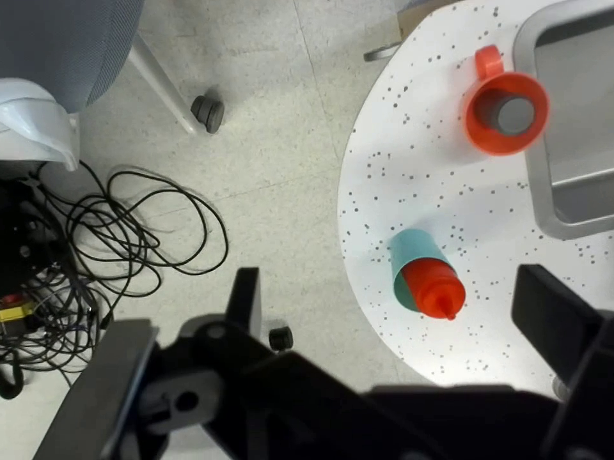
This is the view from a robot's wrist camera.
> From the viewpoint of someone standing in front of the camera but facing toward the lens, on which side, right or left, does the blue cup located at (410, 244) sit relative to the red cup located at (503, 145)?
right
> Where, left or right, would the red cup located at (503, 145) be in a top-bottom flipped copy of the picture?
right
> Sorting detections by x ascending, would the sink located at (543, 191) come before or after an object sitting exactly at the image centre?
after
